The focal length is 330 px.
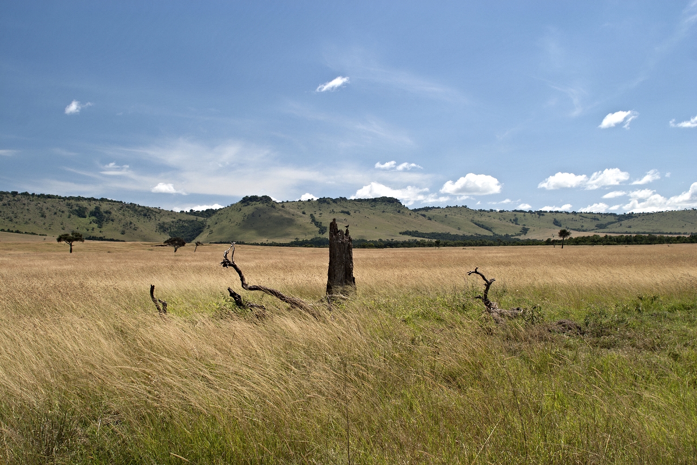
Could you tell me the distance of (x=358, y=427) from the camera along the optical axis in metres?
3.09

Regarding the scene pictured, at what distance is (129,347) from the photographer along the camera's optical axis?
5.17 m

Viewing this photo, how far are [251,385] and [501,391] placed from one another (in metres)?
2.72

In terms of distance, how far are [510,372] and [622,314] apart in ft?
20.0

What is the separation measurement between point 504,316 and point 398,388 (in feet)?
14.4

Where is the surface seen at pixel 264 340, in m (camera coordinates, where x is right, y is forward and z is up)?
(-1.29, 5.09, -1.65)

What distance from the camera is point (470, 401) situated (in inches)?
132

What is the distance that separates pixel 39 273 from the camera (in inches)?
706

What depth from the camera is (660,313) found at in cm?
833

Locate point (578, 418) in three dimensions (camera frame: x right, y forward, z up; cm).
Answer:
(218, 316, -176)

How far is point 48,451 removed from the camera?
299 centimetres

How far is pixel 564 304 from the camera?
32.6ft

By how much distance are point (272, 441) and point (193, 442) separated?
72 centimetres

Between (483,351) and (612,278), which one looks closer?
(483,351)

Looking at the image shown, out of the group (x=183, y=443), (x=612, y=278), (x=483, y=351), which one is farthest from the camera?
(x=612, y=278)

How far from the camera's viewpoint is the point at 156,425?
10.7 feet

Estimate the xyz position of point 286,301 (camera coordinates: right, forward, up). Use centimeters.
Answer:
(-137, 734, -152)

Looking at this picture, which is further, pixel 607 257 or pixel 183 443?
pixel 607 257

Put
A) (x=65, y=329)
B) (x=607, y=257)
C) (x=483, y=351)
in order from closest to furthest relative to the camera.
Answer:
(x=483, y=351), (x=65, y=329), (x=607, y=257)

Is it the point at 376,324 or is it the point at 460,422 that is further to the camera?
the point at 376,324

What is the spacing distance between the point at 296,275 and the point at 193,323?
10.1 meters

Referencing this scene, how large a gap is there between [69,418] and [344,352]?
10.1 ft

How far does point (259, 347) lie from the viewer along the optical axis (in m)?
4.86
